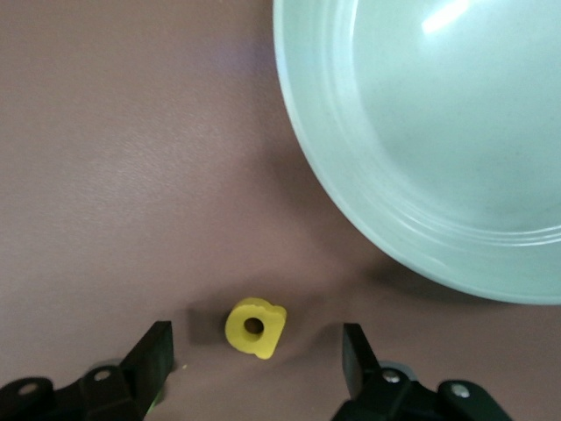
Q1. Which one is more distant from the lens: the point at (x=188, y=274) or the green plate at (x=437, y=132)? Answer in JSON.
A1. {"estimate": "point at (x=188, y=274)"}

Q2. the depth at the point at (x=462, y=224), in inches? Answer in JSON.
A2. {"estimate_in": 5.5}

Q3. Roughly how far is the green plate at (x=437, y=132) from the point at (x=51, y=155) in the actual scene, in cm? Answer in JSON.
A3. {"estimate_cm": 16.9}

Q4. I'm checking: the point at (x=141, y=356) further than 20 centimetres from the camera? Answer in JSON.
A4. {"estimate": false}

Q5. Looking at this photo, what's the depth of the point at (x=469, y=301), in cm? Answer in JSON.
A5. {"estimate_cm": 15.4}

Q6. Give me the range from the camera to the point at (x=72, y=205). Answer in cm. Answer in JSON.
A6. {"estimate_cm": 15.5}

